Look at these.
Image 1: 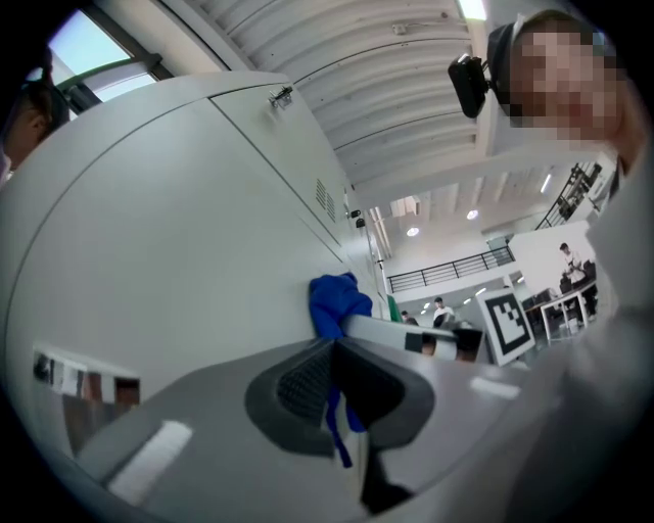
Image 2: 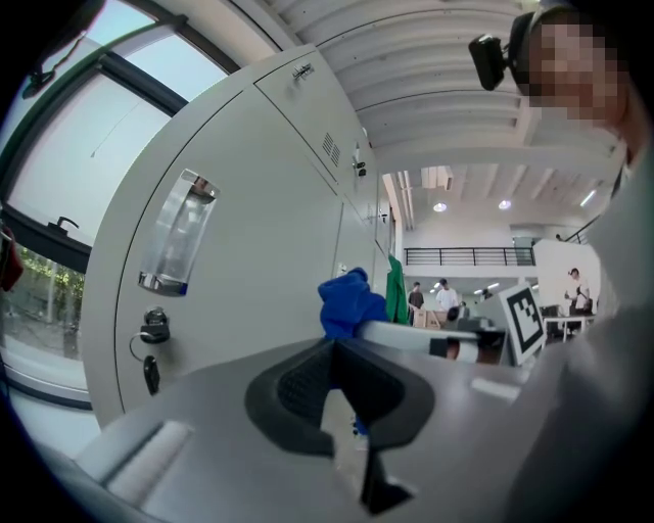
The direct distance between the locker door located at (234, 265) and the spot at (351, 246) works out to 29.7 centimetres.
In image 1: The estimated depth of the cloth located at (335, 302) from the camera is 13.8 centimetres.
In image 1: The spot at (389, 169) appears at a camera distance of 154.2 centimetres.
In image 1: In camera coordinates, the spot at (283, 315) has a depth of 10.9 centimetres.
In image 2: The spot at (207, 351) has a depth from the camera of 11.7 centimetres.
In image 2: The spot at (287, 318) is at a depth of 21.3 centimetres.
